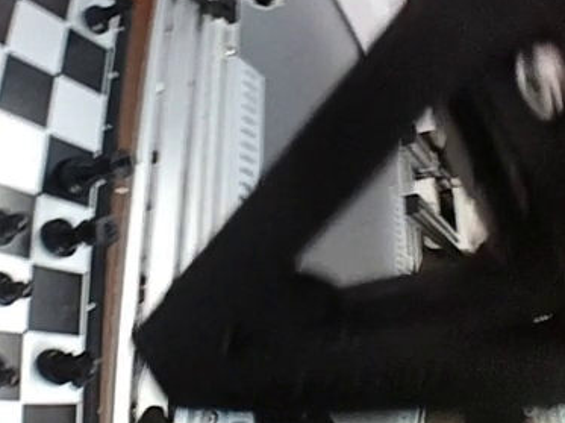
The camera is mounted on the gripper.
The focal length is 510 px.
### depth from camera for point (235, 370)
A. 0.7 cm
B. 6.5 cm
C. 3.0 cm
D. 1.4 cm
B.

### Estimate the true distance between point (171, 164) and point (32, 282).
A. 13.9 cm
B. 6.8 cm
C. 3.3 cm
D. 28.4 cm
A.

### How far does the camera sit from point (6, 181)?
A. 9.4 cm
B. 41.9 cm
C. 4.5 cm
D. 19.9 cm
D.

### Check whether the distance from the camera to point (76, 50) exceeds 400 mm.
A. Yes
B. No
B.

